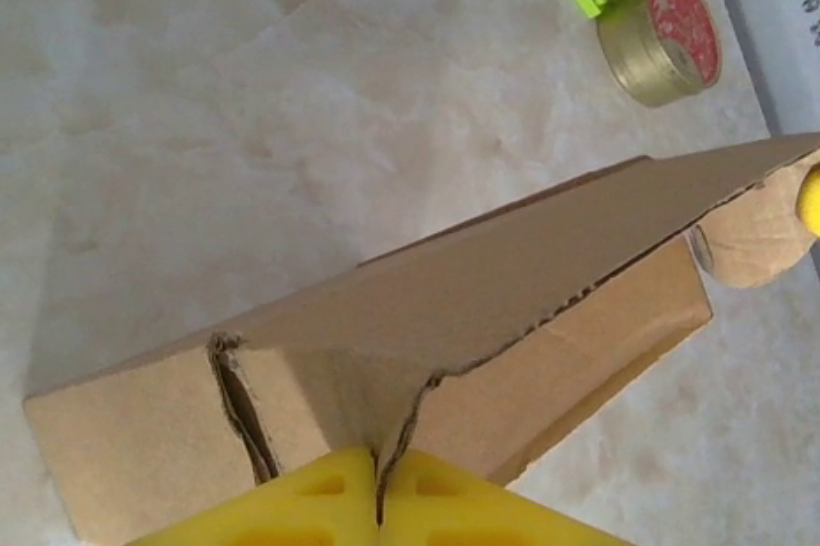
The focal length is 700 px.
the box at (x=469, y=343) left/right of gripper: right
